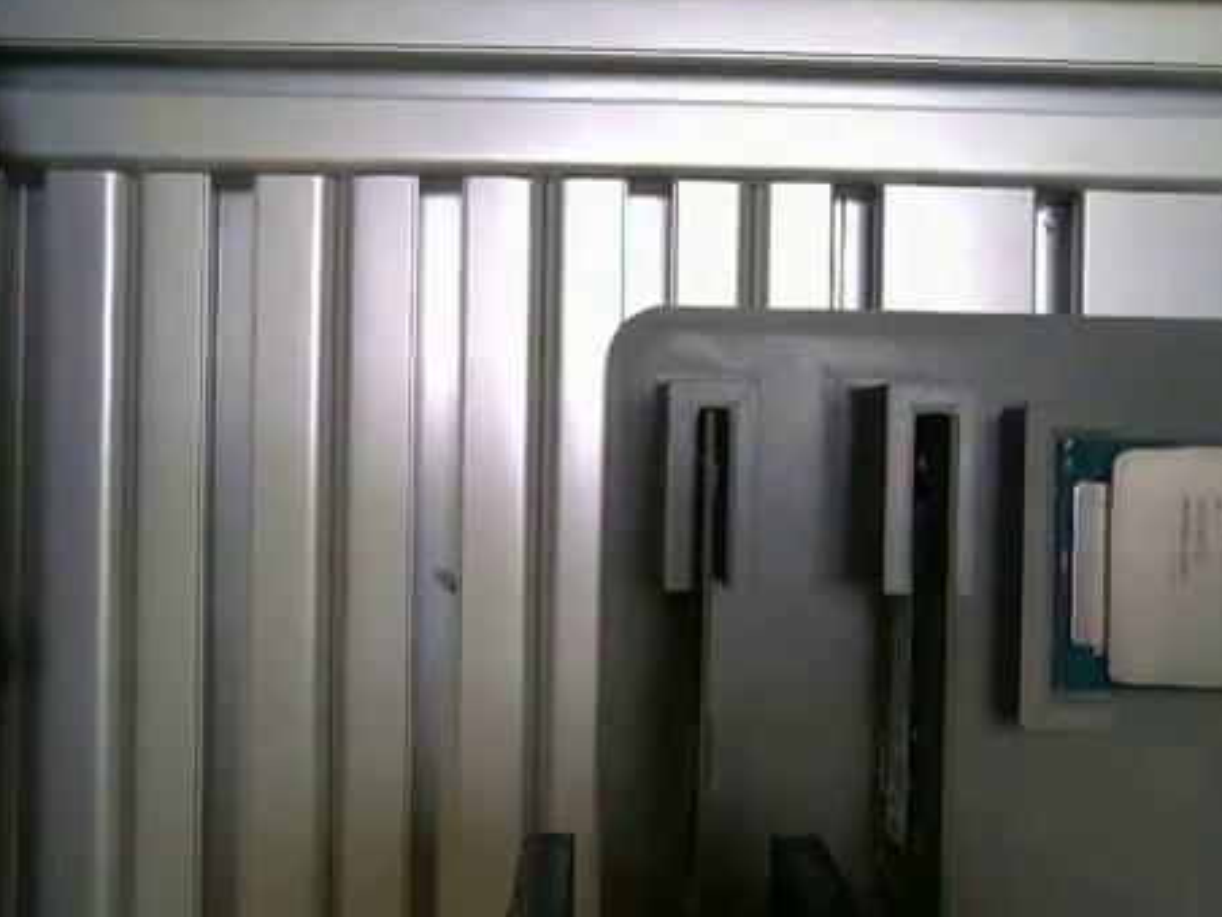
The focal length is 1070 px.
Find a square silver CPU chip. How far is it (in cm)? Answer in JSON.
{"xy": [1215, 526], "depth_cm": 18.5}
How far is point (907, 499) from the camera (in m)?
0.175
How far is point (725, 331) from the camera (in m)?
0.198
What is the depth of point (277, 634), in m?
0.206
